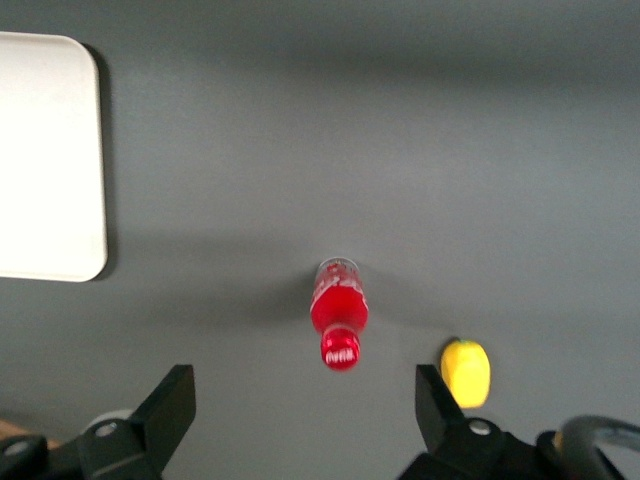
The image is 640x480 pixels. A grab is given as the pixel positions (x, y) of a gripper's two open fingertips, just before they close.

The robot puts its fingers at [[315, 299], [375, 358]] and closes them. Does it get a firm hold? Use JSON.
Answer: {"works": true}

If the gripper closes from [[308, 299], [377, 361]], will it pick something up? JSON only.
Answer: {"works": true}

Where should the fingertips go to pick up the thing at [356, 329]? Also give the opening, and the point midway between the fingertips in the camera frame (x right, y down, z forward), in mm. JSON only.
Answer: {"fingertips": [[306, 327], [374, 324]], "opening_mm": 52, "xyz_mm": [12, 66, 297]}

